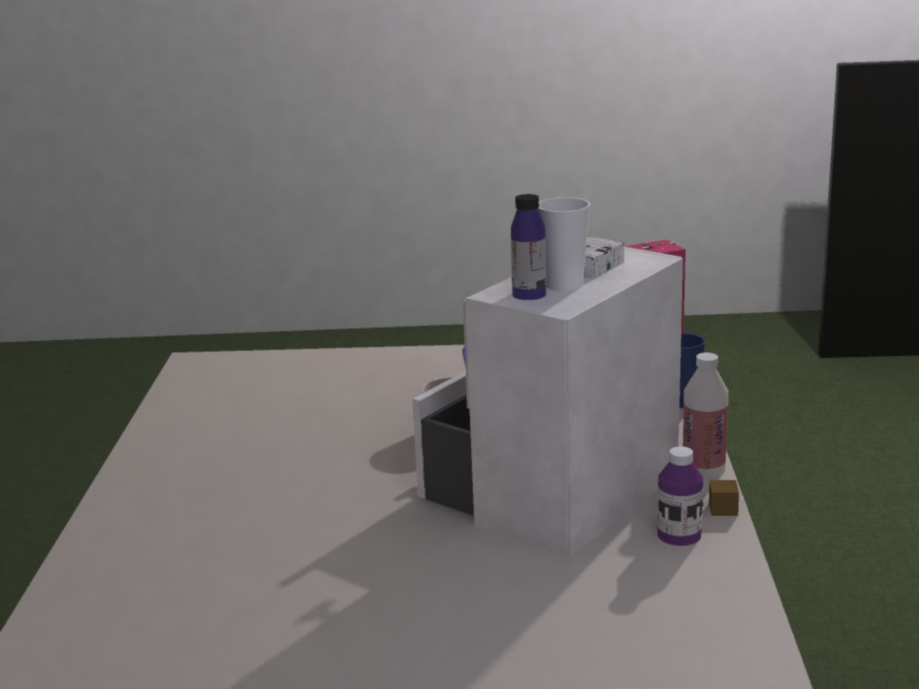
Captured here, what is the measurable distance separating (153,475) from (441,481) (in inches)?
18.27

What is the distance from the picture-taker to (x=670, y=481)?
5.662ft

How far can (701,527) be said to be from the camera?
1.762 m

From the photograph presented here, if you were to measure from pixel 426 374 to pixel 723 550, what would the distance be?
753 mm

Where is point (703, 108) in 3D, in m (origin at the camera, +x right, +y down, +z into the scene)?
(0.843, -0.818, 4.573)

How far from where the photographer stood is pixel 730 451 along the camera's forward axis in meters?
3.804

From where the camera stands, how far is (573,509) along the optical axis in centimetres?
171.7

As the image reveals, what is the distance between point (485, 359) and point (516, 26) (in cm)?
296.7

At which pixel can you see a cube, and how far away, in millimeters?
(723, 497), 1810 millimeters

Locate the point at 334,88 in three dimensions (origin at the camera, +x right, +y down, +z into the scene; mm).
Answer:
(-430, -881, 4542)

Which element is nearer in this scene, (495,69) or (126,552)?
(126,552)

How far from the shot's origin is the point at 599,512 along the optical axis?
1777mm

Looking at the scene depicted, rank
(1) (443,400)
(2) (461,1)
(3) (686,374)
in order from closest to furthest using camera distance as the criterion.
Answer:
(1) (443,400) → (3) (686,374) → (2) (461,1)

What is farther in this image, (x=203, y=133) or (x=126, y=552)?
(x=203, y=133)

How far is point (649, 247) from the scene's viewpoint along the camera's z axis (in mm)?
2200

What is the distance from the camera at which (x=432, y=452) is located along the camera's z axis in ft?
6.065

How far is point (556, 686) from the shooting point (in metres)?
1.477

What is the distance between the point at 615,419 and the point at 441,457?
0.252 m
